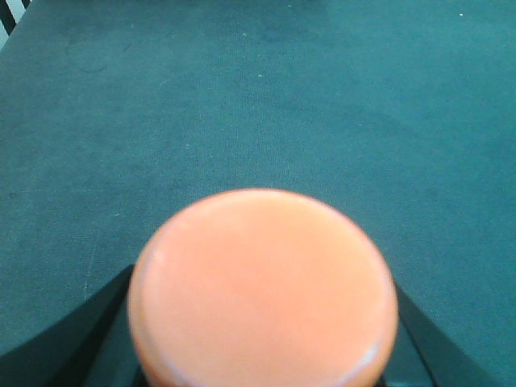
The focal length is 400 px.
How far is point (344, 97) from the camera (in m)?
0.578
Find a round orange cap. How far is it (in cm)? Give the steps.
Pixel: (263, 283)
Endpoints: (129, 287), (394, 287)
Span in pixels = 394 - 129 = 265 px
Real span ≈ 5.2 cm
Depth = focal length × real span / span in pixels = 400 × 5.2 / 265 = 7.8 cm
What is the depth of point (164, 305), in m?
0.073
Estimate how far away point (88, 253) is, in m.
0.421
